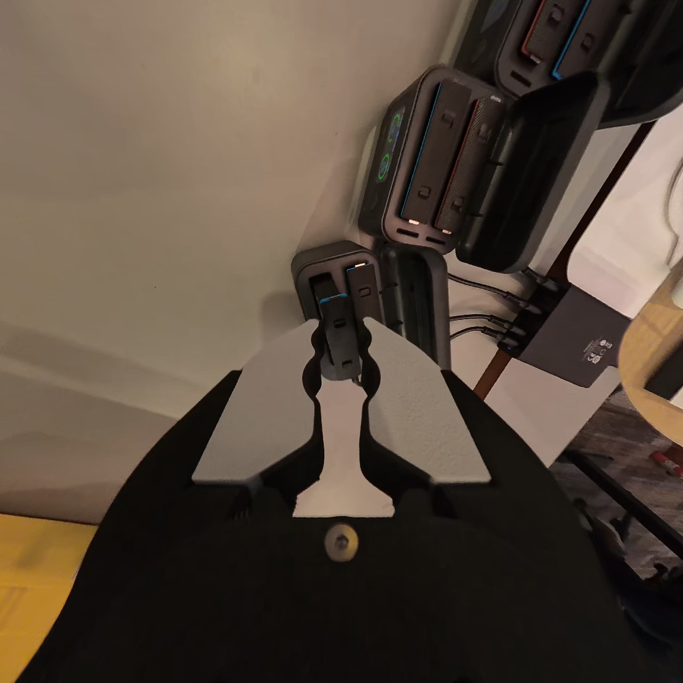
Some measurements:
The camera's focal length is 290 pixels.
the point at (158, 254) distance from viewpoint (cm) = 17.5
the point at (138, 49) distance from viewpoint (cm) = 13.7
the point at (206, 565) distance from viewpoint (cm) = 4.7
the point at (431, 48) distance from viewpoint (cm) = 16.0
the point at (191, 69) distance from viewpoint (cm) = 14.4
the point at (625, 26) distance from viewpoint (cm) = 13.0
